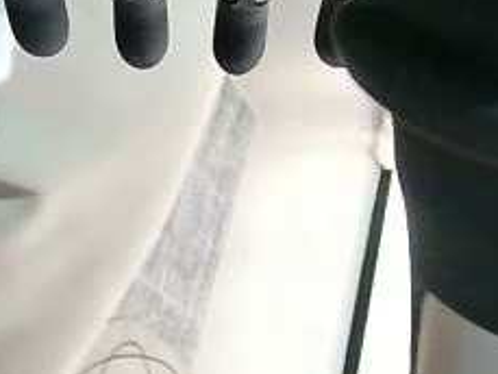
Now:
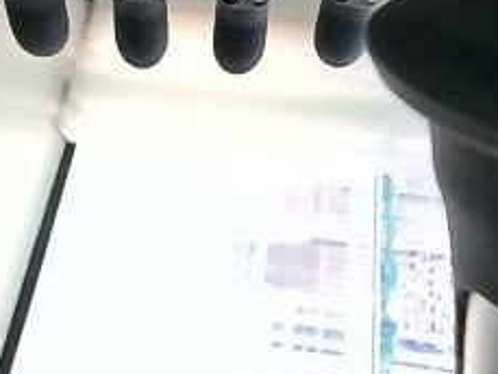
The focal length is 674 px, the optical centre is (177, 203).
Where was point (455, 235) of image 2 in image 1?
on the gripper
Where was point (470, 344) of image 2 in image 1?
on the gripper
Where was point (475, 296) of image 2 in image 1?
on the gripper
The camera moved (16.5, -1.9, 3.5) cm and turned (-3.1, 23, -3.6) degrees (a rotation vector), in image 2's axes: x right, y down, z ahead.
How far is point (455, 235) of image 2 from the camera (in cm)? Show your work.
Same point in image 1: it moves with the camera, so can't triangulate
Depth by eye ≈ 6.1 cm
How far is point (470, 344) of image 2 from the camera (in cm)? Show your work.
Same point in image 1: it moves with the camera, so can't triangulate
Depth by eye ≈ 6.5 cm
